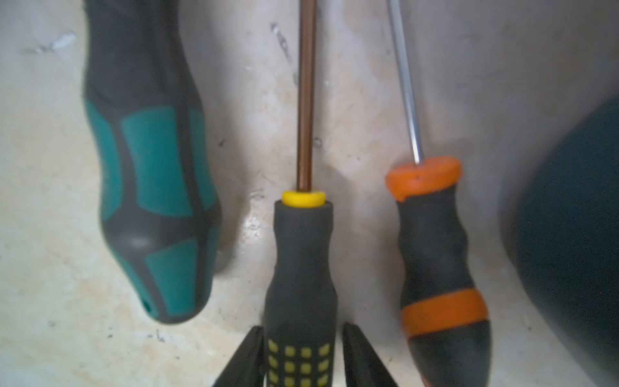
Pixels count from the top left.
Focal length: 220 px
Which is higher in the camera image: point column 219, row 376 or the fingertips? In the camera image, the fingertips appear higher than point column 219, row 376.
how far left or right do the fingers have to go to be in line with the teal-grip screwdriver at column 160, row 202 That's 3.6 cm left.
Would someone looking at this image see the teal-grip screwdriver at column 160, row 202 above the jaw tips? Yes.
